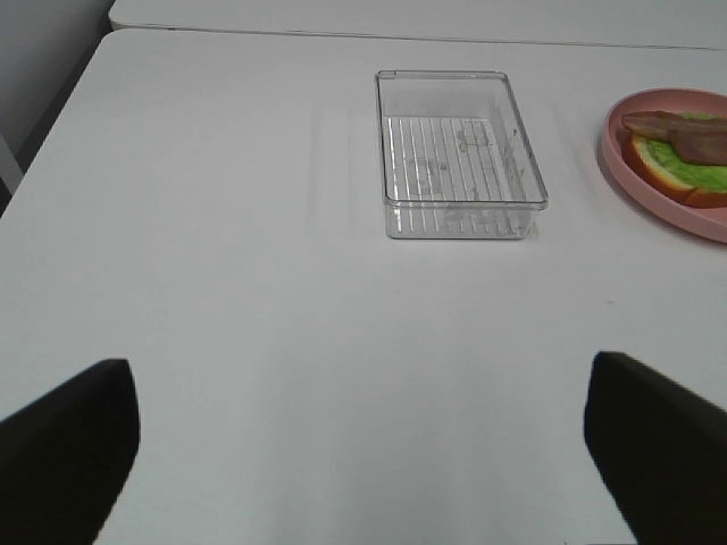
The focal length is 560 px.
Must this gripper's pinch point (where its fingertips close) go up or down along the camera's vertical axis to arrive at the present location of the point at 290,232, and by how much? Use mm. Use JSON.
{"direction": "up", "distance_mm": 45}

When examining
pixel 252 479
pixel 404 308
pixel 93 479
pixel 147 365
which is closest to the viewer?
pixel 93 479

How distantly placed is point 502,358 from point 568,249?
0.130 metres

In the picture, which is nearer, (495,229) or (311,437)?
(311,437)

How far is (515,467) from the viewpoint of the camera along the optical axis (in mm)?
352

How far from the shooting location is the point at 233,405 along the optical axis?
37.2cm

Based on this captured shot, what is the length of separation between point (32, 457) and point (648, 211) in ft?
1.733

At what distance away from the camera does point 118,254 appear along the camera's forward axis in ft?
1.487

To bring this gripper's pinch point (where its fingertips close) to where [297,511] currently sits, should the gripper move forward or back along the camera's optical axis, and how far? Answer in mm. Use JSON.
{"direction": "forward", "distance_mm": 210}

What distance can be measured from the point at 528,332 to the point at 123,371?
1.155ft

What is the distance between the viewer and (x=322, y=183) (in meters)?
0.519

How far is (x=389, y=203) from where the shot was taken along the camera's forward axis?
449 millimetres

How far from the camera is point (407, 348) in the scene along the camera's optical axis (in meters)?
0.406

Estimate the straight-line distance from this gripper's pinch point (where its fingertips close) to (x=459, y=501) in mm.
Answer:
254

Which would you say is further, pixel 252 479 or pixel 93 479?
pixel 252 479

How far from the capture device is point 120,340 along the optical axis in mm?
401

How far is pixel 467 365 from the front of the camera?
15.68 inches

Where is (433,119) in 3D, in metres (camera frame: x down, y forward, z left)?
(-0.135, 0.593, -0.076)

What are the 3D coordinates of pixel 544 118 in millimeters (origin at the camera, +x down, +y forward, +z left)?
(-137, 598, -195)

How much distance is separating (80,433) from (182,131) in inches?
19.81

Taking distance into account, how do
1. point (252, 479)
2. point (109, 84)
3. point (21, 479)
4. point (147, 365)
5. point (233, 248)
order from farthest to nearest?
point (109, 84) → point (233, 248) → point (147, 365) → point (252, 479) → point (21, 479)

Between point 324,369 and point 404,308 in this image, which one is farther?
point 404,308

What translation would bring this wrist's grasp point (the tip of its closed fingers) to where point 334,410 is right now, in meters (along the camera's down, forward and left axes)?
(0.076, 0.252, 0.018)

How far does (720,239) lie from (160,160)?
499 mm

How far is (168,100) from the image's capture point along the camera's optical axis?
0.592 m

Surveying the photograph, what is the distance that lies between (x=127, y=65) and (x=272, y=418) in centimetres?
46.1

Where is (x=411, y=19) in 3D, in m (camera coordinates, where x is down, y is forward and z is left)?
(-0.294, 0.726, -0.065)
